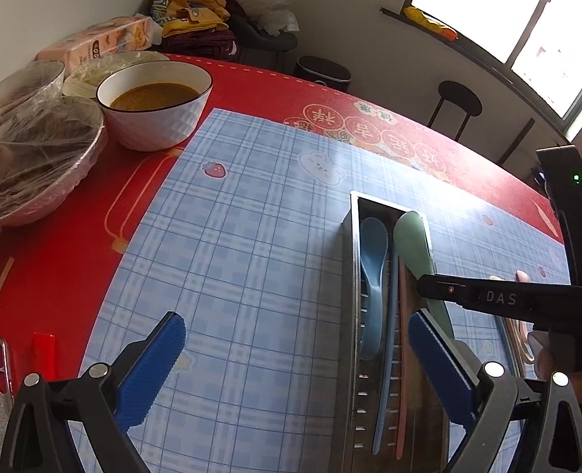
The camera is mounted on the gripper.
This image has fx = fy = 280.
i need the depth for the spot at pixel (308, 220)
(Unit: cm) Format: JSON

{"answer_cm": 29.8}

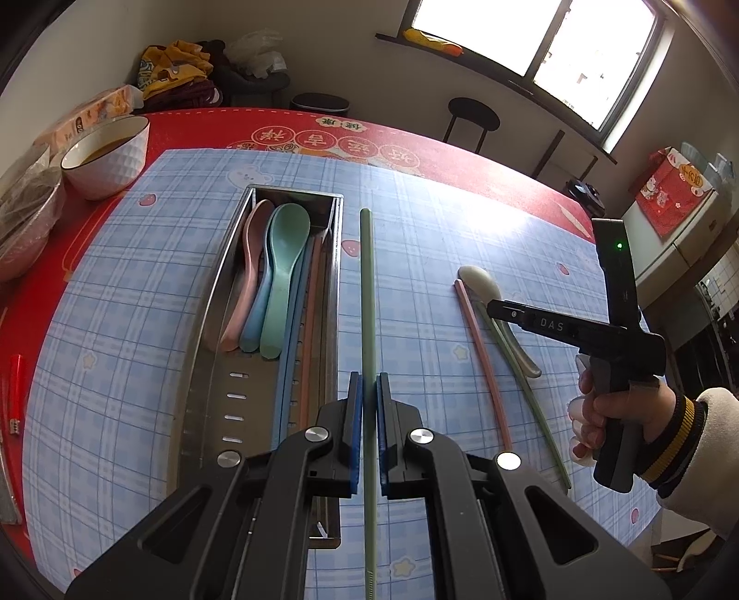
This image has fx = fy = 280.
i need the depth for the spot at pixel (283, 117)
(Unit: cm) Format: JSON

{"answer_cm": 44.4}

